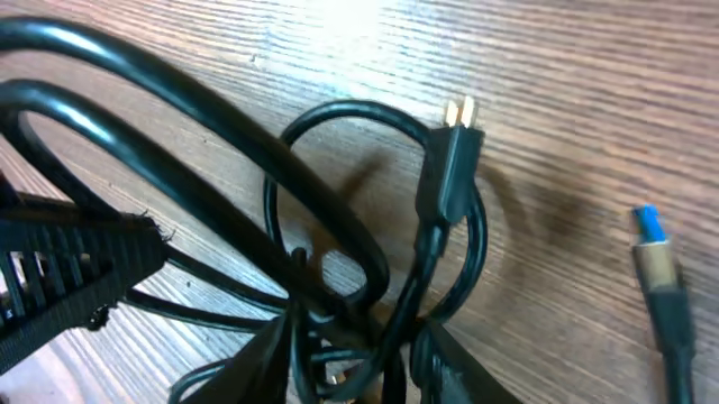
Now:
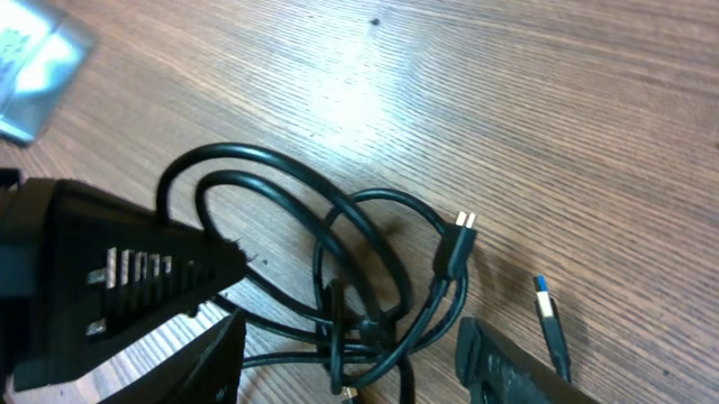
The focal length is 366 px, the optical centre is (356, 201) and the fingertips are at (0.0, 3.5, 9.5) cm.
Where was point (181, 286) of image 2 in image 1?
[56, 290]
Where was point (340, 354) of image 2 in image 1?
[304, 362]
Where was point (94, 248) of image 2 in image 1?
out of view
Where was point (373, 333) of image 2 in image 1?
[333, 333]
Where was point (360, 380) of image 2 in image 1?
[339, 395]
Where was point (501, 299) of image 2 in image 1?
[545, 247]
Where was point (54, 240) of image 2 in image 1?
out of view
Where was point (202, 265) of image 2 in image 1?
[89, 254]
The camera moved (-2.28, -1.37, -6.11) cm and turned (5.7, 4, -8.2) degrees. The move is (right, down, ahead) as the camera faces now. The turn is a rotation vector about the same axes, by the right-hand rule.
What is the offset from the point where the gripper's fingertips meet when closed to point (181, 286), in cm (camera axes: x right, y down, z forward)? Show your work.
Same point in image 1: (56, 290)
Lens distortion: small
Corrected for the turn = (56, 290) rotated by (-5.7, -4, 8.2) degrees = (-11, 286)
Shift in x = -11 − 181 = -192 px
Pixels from centre = -11 − 356 = -367 px
Depth = (focal length × move right − pixels from centre × move ahead) / shift = (366 × (-2.28) − (-367) × (-6.11)) / (-192) = (-834.48 − 2242.37) / (-192) = -3076.85 / (-192) = 16.0 cm
Right of the camera = (x − centre x) × depth / focal length = (181 − 356) × 16.0 / 366 = -7.7 cm
Down from the camera = (y − centre y) × depth / focal length = (286 − 201) × 16.0 / 366 = 3.7 cm
From the fingertips = (right, down, depth) − fingertips = (-7.7, 3.7, 16.0) − (0.0, 3.5, 9.5) = (-7.7, 0.2, 6.5) cm
Between the fingers? no
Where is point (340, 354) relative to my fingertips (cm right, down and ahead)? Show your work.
Same point in image 1: (304, 362)
Lens distortion: small
Corrected for the turn = (304, 362) rotated by (-5.7, -4, 8.2) degrees = (248, 399)
Shift in x = 248 − 340 = -92 px
Pixels from centre = 248 − 356 = -108 px
Depth = (focal length × move right − pixels from centre × move ahead) / shift = (366 × (-2.28) − (-108) × (-6.11)) / (-92) = (-834.48 − 659.88) / (-92) = -1494.36 / (-92) = 16.2 cm
Right of the camera = (x − centre x) × depth / focal length = (340 − 356) × 16.2 / 366 = -0.7 cm
Down from the camera = (y − centre y) × depth / focal length = (354 − 201) × 16.2 / 366 = 6.8 cm
From the fingertips = (right, down, depth) − fingertips = (-0.7, 6.8, 16.2) − (0.0, 3.5, 9.5) = (-0.7, 3.3, 6.7) cm
Between the fingers? no
